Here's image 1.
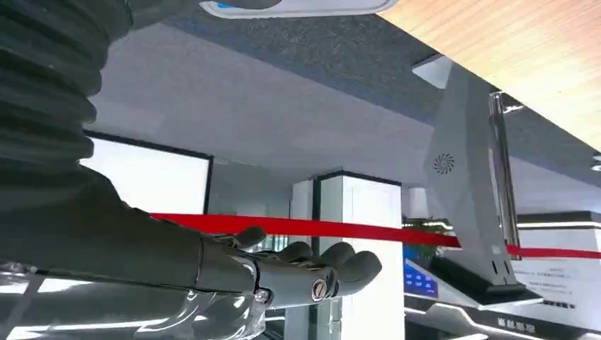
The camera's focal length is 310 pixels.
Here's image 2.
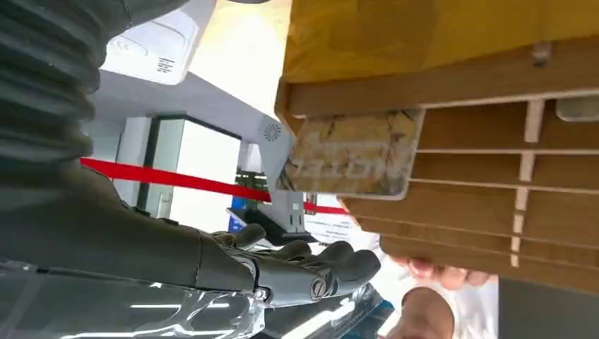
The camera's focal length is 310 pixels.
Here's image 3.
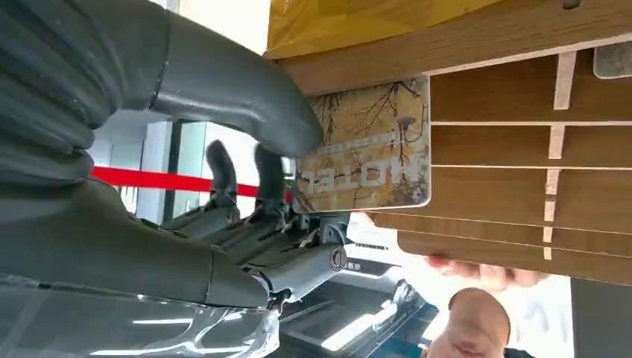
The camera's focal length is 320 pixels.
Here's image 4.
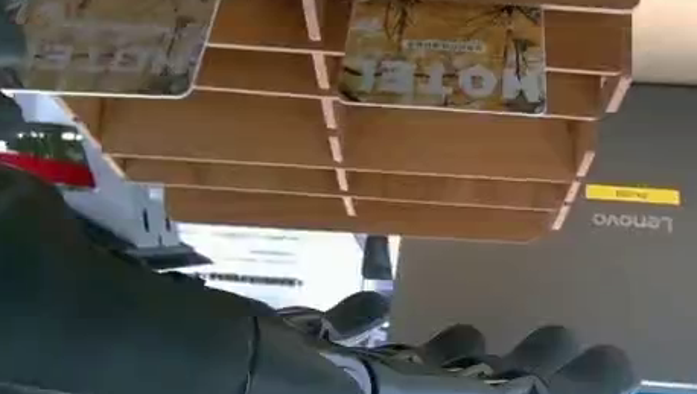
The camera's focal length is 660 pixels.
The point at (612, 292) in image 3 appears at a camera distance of 26.7cm.
